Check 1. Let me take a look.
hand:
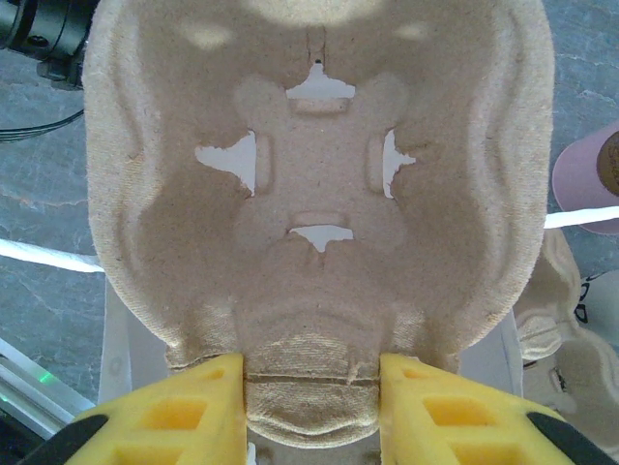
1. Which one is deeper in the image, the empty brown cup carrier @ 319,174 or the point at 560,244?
The point at 560,244.
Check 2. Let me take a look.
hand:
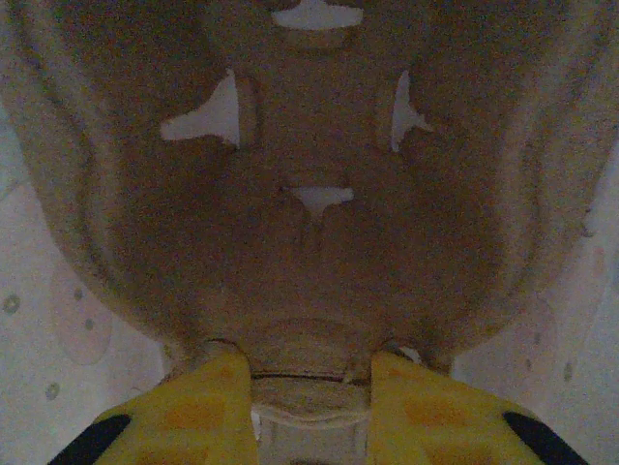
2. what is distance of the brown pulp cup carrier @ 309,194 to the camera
0.108 meters.
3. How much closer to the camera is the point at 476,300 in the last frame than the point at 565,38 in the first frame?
0.335 meters.
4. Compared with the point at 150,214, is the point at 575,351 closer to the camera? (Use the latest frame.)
No.
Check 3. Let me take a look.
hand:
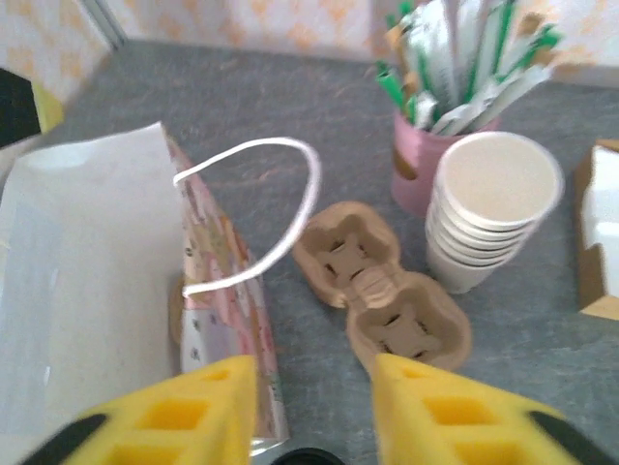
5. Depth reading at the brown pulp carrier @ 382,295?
0.382 meters.
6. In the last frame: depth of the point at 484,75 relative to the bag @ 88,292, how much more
0.064 meters.
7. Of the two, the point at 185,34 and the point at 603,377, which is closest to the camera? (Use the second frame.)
The point at 185,34.
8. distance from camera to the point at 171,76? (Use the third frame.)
0.728 meters.
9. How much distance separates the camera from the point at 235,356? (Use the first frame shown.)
0.086 meters.
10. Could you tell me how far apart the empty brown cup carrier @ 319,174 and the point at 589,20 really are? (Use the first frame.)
0.494 meters.
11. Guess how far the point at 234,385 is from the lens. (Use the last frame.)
0.073 meters.
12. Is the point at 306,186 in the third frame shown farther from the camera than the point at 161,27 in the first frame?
Yes.
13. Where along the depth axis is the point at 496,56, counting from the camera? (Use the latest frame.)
0.364 meters.
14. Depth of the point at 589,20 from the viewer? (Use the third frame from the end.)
0.425 meters.
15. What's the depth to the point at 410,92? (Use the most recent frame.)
0.334 meters.
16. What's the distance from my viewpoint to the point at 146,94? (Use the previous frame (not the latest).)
0.088 meters.
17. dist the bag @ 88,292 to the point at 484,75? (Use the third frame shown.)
0.417 meters.
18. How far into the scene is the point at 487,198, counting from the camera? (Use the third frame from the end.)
0.081 meters.
